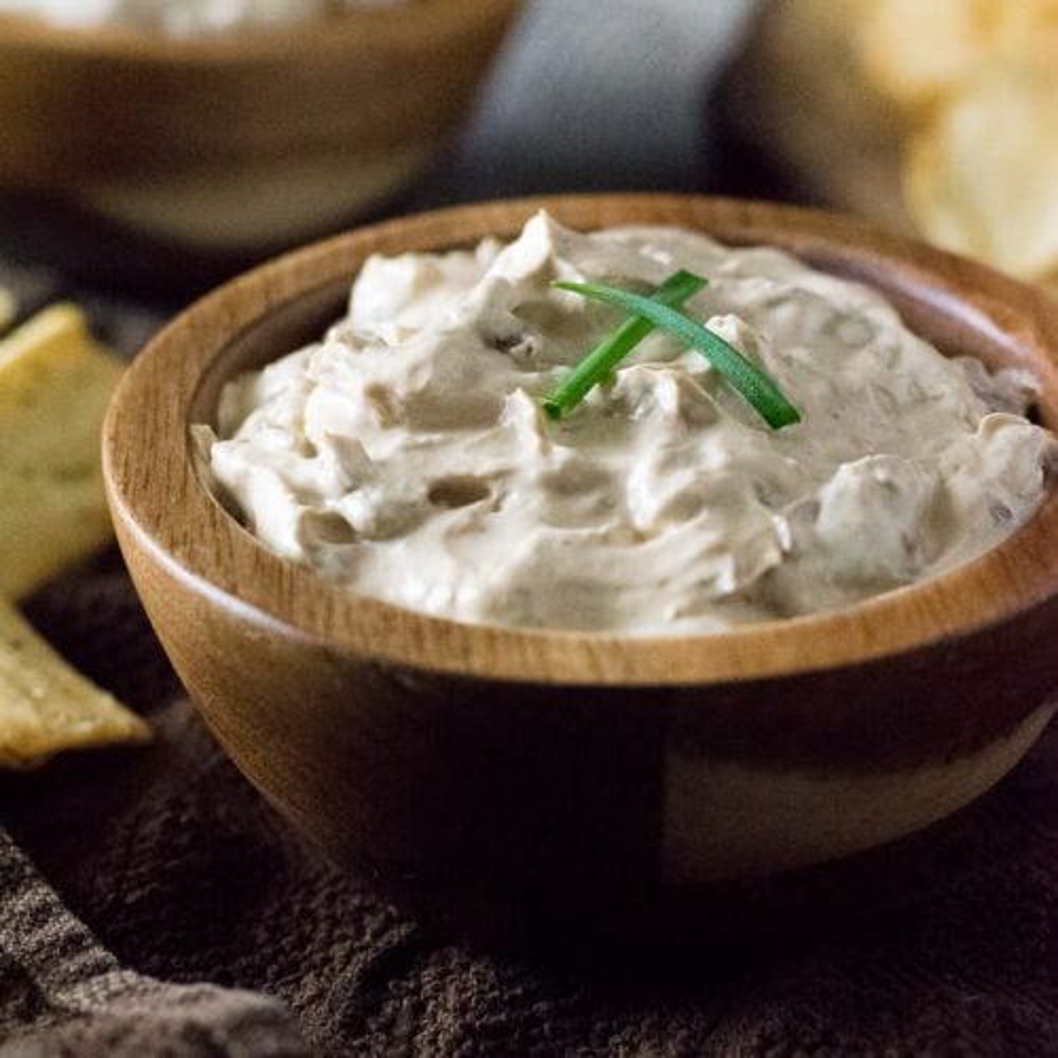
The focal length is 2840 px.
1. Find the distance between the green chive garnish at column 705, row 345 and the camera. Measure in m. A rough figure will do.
0.31 metres.
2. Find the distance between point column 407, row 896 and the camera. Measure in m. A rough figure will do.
0.31 metres.
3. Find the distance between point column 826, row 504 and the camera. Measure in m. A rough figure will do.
0.30 metres.
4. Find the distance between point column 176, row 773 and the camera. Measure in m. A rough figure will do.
0.35 metres.
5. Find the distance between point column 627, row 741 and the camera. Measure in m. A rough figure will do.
0.28 metres.
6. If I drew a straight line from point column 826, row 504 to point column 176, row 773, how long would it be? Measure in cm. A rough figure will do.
10 centimetres.
